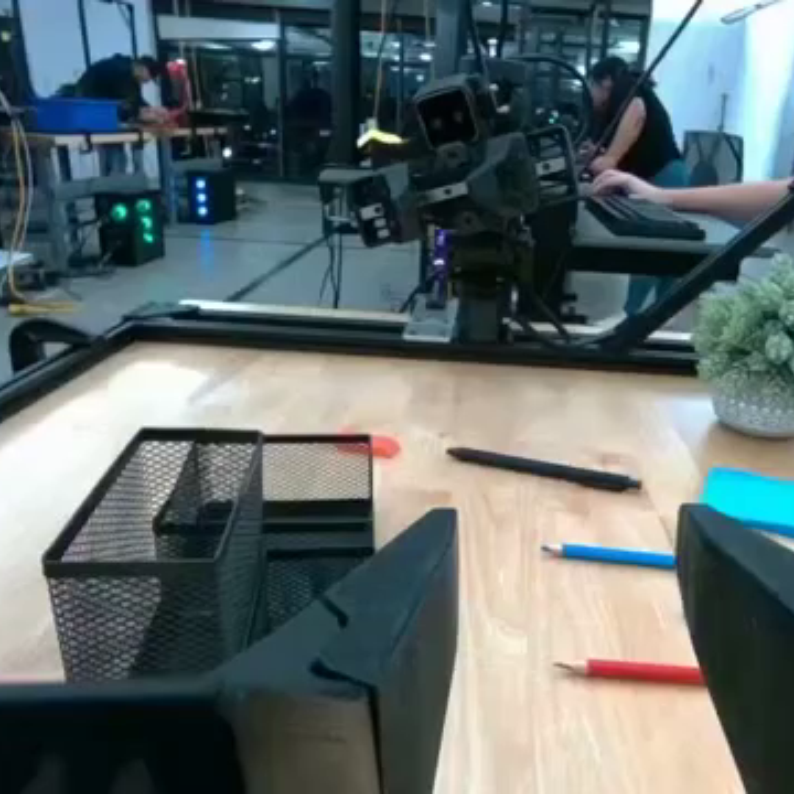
Query: For the gripper to avoid the blue pen at (576,552), is the correct image-space direction down or up?
Result: up
Query: Can you confirm whether the gripper is to the right of the blue pen at (576,552)? True or false?
Result: false
Query: Does the gripper move toward the smooth black pen at (576,475) when it travels right? True or false?
Result: true
